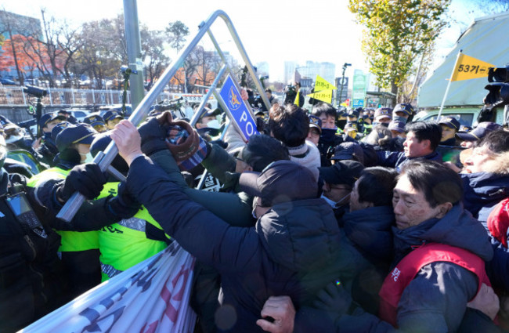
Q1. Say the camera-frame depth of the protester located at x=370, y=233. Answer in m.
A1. 1.59 m

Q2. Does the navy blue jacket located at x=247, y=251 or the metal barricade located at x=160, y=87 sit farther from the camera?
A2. the metal barricade

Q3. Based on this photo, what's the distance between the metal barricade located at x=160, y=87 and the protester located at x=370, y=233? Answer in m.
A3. 1.16 m

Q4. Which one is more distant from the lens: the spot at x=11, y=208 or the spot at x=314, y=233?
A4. the spot at x=11, y=208

